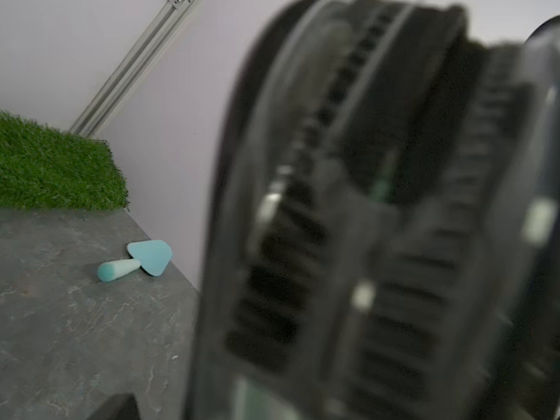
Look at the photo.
Question: The spot at (79, 159) closer than 40 inches to the lens? (yes/no)
Answer: yes

Question: Along the viewing direction, how far away is the spot at (179, 271)?
Answer: 30.3 inches

Question: Using depth, how far is the spot at (194, 247) from the spot at (2, 335)?
Answer: 15.8 inches

Question: the spot at (242, 11) or the spot at (51, 165) nearer to camera
Answer: the spot at (51, 165)

